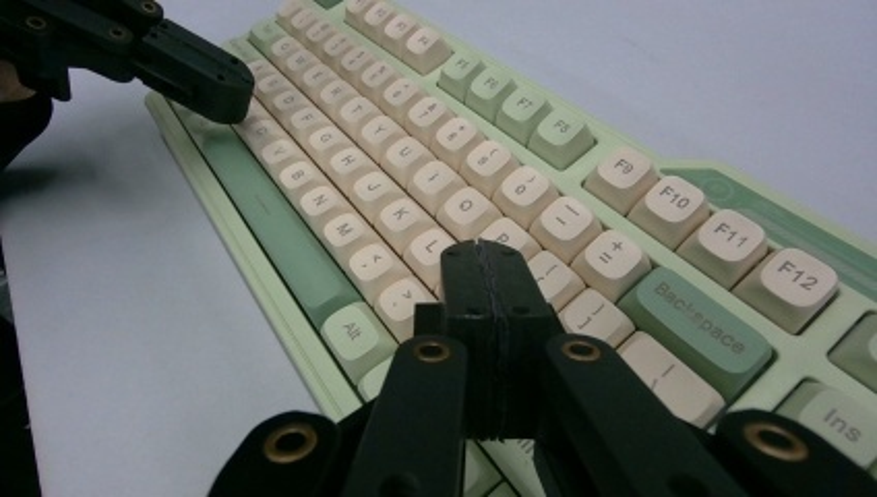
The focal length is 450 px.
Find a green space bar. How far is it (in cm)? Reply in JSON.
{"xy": [317, 284], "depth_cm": 15.2}
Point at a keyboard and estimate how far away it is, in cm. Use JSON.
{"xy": [404, 150], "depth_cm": 17.9}
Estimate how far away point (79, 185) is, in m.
0.247
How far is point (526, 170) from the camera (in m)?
0.157
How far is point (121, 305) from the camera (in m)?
0.195
